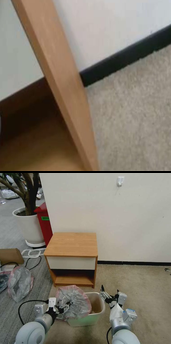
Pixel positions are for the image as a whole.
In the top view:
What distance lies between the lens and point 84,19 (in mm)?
735

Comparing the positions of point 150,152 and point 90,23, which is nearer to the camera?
point 150,152

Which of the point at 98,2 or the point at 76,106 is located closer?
the point at 76,106

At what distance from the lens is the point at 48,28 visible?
18.88 inches

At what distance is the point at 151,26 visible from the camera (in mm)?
790

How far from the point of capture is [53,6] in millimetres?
683

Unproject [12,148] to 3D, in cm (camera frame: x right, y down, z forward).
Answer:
(-22.1, 14.2, 64.5)

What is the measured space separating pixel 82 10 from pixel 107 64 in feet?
0.608

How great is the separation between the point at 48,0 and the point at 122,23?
0.917ft

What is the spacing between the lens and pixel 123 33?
78.1 cm

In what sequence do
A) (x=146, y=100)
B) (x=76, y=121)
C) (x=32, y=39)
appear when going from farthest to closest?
(x=146, y=100) → (x=76, y=121) → (x=32, y=39)

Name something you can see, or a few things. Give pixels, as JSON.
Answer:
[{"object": "table", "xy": [50, 43]}]

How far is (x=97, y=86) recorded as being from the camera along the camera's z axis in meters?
0.806

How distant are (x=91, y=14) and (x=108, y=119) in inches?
10.49

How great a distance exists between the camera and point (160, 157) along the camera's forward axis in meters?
0.539

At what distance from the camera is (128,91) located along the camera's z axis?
0.725 metres

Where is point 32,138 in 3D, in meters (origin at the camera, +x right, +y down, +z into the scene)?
(-0.158, 0.119, 0.638)

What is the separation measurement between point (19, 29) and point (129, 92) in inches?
17.95
